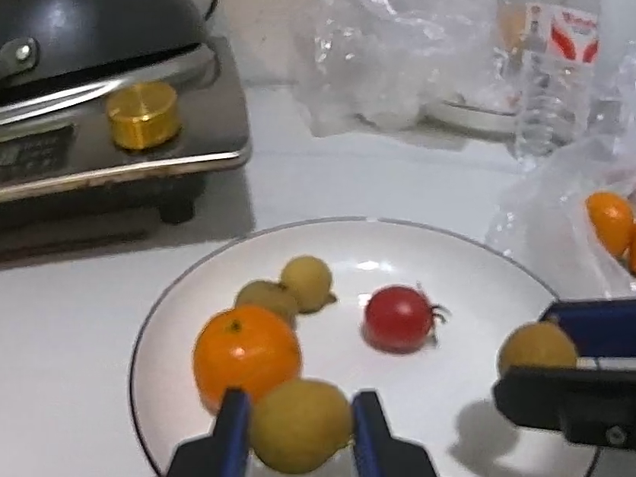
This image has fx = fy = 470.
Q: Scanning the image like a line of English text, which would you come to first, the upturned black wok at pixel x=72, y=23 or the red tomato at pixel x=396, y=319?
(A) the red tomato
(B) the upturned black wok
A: (B)
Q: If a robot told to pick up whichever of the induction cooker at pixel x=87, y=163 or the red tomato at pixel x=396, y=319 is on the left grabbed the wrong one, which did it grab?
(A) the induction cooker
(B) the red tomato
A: (B)
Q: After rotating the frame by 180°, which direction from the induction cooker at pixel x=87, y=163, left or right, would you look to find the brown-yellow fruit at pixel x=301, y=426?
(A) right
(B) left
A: (B)
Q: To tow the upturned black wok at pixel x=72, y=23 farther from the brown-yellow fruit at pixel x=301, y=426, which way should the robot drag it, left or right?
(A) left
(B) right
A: (A)
